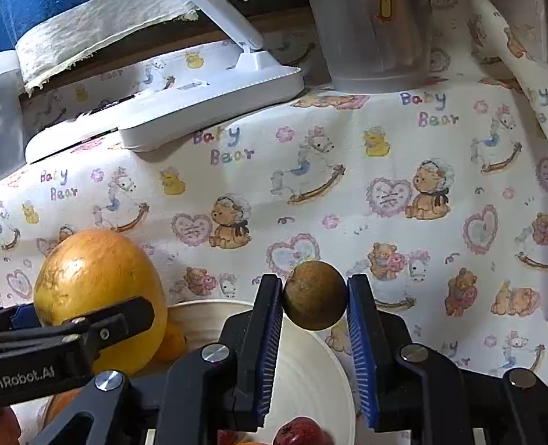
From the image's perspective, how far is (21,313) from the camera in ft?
0.596

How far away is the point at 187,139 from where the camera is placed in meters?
0.215

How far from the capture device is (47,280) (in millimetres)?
169

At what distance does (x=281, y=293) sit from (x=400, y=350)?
0.170ft

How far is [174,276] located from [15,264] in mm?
167

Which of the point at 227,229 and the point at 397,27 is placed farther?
the point at 227,229

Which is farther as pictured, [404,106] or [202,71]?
[202,71]

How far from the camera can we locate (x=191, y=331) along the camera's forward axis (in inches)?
9.82

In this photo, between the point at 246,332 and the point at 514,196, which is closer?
the point at 246,332

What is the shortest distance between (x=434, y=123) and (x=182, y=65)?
0.735 feet

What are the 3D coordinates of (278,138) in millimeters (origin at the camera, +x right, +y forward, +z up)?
(2, 212, 51)

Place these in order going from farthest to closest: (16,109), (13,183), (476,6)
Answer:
(16,109), (13,183), (476,6)

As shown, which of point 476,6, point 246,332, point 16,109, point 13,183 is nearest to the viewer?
point 246,332

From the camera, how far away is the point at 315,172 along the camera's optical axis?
220mm

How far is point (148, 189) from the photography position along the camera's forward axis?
227mm

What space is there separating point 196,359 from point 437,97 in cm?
20.3

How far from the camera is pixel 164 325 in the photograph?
20.9 cm

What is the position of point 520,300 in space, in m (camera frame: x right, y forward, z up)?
(0.185, 0.220, -0.064)

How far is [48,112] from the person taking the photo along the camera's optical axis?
0.321 m

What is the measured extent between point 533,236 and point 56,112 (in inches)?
17.95

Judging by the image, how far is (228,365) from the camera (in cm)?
7.8

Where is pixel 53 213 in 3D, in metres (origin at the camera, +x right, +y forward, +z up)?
(-0.171, 0.238, 0.003)

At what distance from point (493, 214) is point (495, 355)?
0.335ft
